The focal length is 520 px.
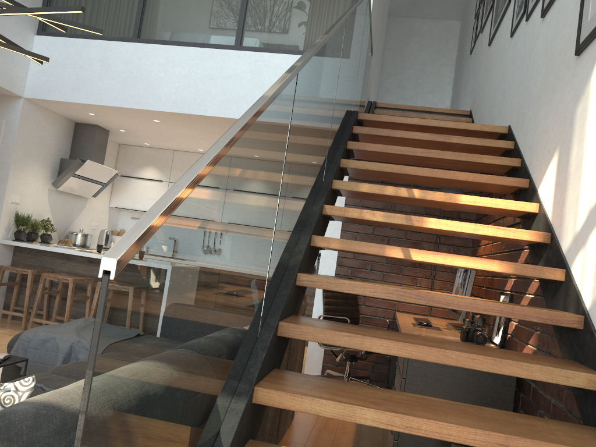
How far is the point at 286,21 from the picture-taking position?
523 centimetres

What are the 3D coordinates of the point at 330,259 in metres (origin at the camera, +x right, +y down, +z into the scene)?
(0.31, 0.34, 4.89)

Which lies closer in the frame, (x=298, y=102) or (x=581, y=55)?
(x=298, y=102)

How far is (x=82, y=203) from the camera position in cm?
691

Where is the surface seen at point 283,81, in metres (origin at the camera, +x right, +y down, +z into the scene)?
(-0.05, -0.44, 1.60)

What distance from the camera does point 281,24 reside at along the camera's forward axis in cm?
524

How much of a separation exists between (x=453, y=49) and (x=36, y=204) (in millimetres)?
7054

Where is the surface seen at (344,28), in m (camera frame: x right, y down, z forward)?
(0.26, -1.09, 2.88)

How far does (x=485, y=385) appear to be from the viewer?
2533mm

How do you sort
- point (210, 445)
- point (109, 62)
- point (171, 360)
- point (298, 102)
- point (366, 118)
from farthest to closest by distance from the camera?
1. point (109, 62)
2. point (366, 118)
3. point (298, 102)
4. point (210, 445)
5. point (171, 360)

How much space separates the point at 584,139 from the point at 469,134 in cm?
174

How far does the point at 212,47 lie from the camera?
209 inches

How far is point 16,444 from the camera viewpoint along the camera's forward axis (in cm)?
81

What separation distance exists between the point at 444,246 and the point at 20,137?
4.61 m

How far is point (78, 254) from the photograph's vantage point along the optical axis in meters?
5.32

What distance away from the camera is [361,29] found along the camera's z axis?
380cm

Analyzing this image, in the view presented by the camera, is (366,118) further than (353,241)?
Yes

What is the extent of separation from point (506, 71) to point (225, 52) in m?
2.71

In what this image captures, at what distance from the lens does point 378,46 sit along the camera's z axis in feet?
22.3

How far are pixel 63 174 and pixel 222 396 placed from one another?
5.51m

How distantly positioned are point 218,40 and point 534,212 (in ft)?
12.5

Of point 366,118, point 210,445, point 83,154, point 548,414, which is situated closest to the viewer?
point 210,445
